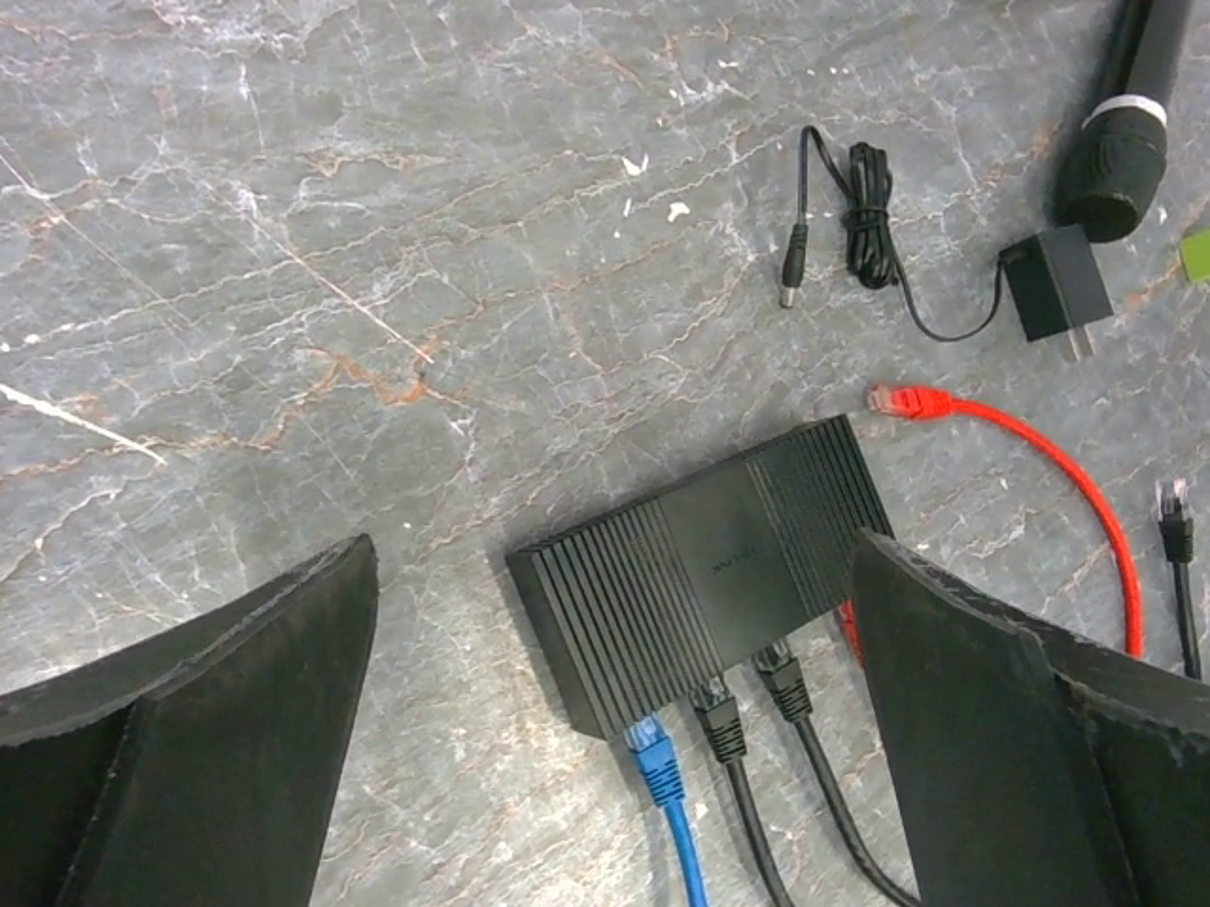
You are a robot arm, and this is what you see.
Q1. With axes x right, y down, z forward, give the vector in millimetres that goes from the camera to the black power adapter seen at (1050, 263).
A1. (199, -91, 382)

